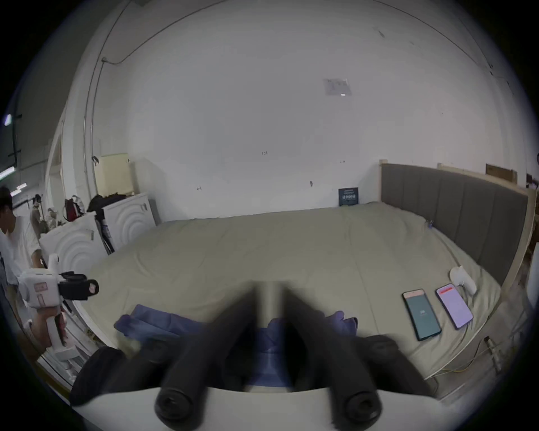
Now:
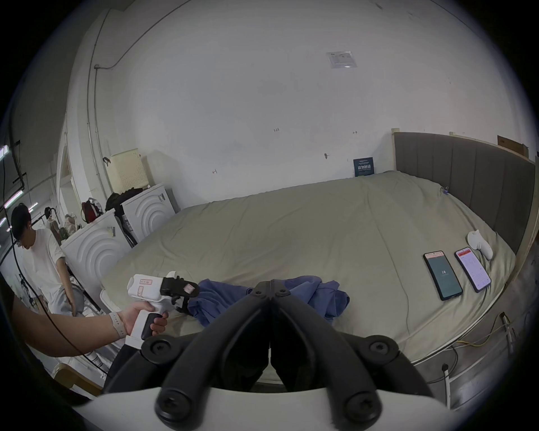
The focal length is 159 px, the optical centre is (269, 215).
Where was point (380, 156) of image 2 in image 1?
[366, 187]
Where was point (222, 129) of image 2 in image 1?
[211, 146]
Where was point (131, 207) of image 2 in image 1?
[112, 213]
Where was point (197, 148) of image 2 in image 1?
[184, 162]
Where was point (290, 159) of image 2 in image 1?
[275, 184]
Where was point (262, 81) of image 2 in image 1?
[257, 102]
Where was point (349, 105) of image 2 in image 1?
[339, 134]
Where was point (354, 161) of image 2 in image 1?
[340, 190]
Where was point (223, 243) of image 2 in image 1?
[197, 266]
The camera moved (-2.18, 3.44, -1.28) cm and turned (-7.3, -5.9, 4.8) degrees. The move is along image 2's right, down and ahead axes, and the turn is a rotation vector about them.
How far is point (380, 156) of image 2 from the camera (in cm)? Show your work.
Same point in image 1: (366, 187)
Lens distortion: too large to triangulate
Estimated depth ≈ 105.1 cm
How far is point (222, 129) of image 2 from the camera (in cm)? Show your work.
Same point in image 1: (211, 146)
Lens distortion: too large to triangulate
Estimated depth ≈ 120.6 cm
